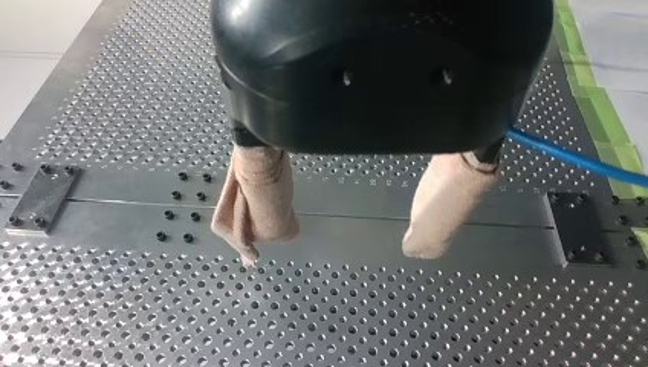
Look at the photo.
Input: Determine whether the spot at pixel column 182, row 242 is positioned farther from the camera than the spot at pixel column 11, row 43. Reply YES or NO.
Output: NO
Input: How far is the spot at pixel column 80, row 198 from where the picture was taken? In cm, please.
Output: The camera is 55.9 cm from the spot at pixel column 80, row 198.
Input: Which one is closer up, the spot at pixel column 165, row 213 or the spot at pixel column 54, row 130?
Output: That's the spot at pixel column 165, row 213.
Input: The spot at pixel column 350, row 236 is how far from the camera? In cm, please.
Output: Maybe 52.8 cm.
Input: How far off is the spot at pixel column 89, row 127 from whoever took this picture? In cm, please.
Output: 63.6 cm or so.
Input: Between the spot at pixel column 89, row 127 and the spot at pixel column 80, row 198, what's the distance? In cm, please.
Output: ~12.6 cm
